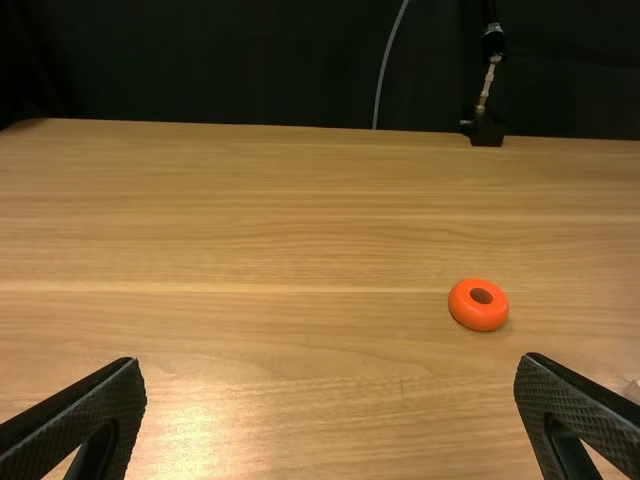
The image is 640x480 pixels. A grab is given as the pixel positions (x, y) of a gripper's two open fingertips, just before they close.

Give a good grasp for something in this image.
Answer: [[434, 294], [519, 330]]

